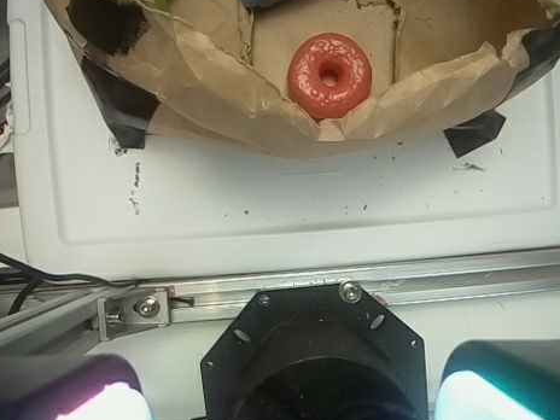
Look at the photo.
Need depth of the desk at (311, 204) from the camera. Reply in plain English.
The distance between the lens and the desk at (311, 204) is 0.274 meters.
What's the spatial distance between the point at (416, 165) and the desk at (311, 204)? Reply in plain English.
Taking depth into account, the point at (416, 165) and the desk at (311, 204) are 0.077 meters apart.
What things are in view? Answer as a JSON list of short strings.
["red ring-shaped object", "brown paper", "black tape", "white surface", "metal rail", "metal bracket", "black cable", "black mounting plate", "gripper fingers"]
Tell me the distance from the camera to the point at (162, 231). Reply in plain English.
From where the picture was taken, the point at (162, 231) is about 0.275 meters away.
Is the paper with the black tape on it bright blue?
No, the paper is brown.
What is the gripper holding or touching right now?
The gripper doesn't appear to be holding or touching anything.
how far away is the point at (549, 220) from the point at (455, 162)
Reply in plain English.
From the point at (455, 162) to the point at (549, 220) it is 0.077 meters.
